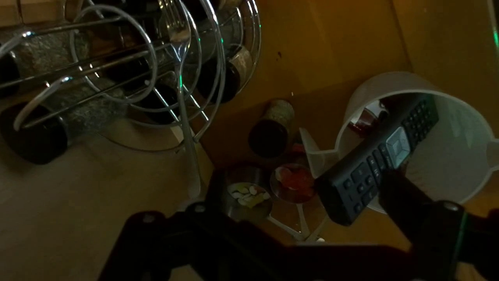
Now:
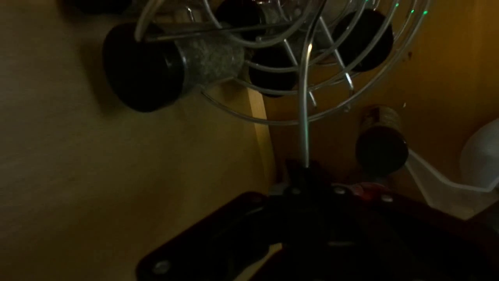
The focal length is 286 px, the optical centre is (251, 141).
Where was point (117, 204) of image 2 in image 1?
[48, 240]
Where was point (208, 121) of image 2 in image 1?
[125, 154]
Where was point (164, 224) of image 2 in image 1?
[99, 246]
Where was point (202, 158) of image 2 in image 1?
[126, 185]
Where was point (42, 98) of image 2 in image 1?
out of view
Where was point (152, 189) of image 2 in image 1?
[79, 222]
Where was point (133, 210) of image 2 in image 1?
[64, 241]
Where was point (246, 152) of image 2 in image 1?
[177, 168]
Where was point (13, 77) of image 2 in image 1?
out of view
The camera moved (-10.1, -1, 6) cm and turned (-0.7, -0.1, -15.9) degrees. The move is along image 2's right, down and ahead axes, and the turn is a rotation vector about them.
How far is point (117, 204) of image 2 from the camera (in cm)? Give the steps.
In image 1: (48, 240)
Lens distortion: small
Corrected for the turn = (48, 240) rotated by (0.7, 0.1, 15.9) degrees = (31, 177)
Disparity in x = 31 − 117 = -86 px
Pixels from centre = 31 − 251 = -220 px
Depth = (focal length × move right − pixels from centre × move ahead) ÷ disparity = (286 × (-10.1) − (-220) × 6) ÷ (-86) = (-2888.6 − (-1320)) ÷ (-86) = -1568.6 ÷ (-86) = 18.2 cm
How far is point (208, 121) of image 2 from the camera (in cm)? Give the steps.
In image 1: (125, 154)
Lens distortion: small
Corrected for the turn = (125, 154) rotated by (0.7, 0.1, 15.9) degrees = (127, 116)
Disparity in x = 127 − 208 = -81 px
Pixels from centre = 127 − 251 = -124 px
Depth = (focal length × move right − pixels from centre × move ahead) ÷ disparity = (286 × (-10.1) − (-124) × 6) ÷ (-81) = (-2888.6 − (-744)) ÷ (-81) = -2144.6 ÷ (-81) = 26.5 cm
